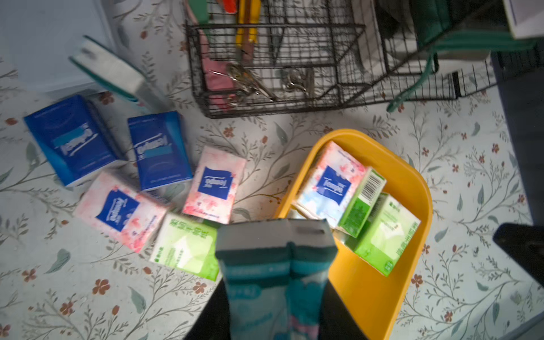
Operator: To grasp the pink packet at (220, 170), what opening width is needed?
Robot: Something like 4.8 centimetres.
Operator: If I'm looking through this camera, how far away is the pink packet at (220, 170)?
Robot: 21.3 centimetres.
